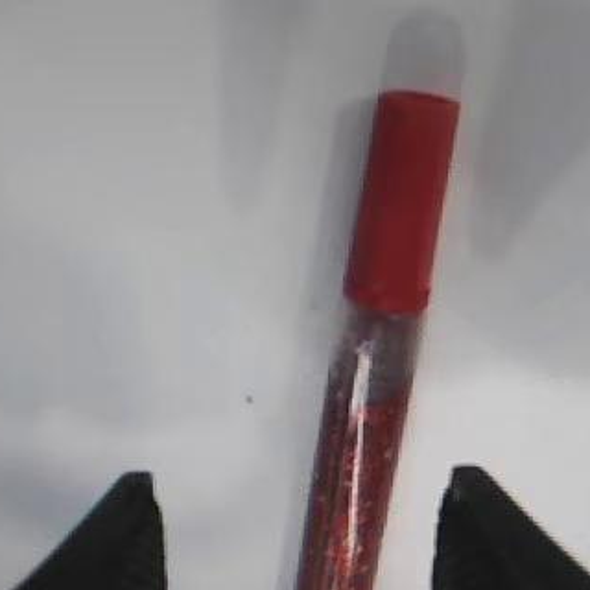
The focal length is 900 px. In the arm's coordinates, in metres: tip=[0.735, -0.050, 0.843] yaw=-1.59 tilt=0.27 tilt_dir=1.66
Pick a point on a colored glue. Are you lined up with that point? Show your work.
Colored glue: pixel (375, 448)
Going straight down, the gripper lands at: (343, 372)
Gap right in the picture ≈ 0.006 m
Gap up in the picture ≈ -0.013 m
Picture right, in the arm's axes = (cos(yaw), sin(yaw)) = (cos(-1.59), sin(-1.59)) = (-0.019, -1.000)
Picture up, in the arm's axes = (-sin(yaw), cos(yaw)) = (1.000, -0.019)
Move = gap right * picture right + gap up * picture up = 0.006 * (-0.019, -1.000) + (-0.013) * (1.000, -0.019) = (-0.013, -0.006) m
Goal = tip + move = (0.735, -0.050) + (-0.013, -0.006) = (0.722, -0.056) m
Distance to move = sqrt((-0.013)^2 + (-0.006)^2) = 0.014 m
Lined up (within 0.02 m)? 0.014 < 0.02, so yes
